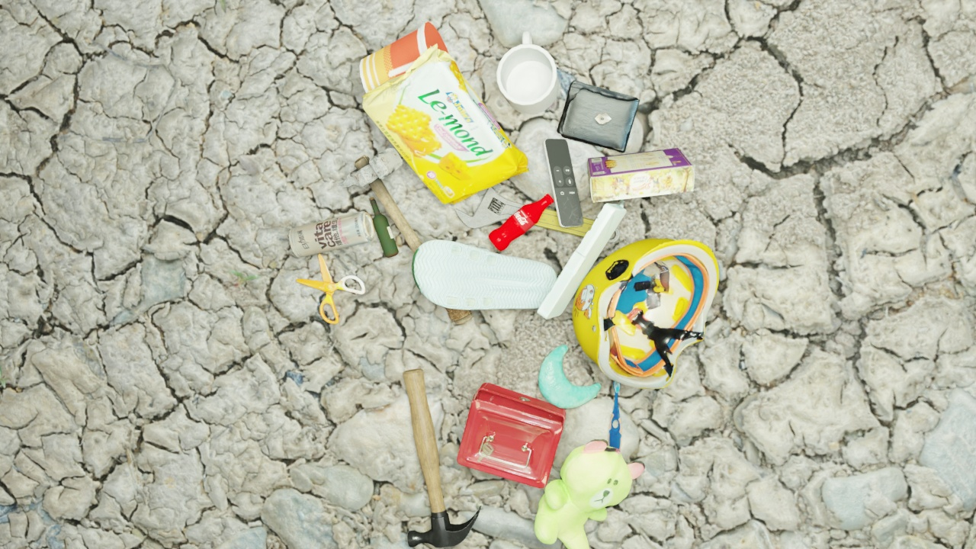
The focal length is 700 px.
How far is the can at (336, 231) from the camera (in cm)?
118.7
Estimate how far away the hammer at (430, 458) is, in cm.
120.0
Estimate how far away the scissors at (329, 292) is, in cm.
121.6
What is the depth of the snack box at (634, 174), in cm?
106.2
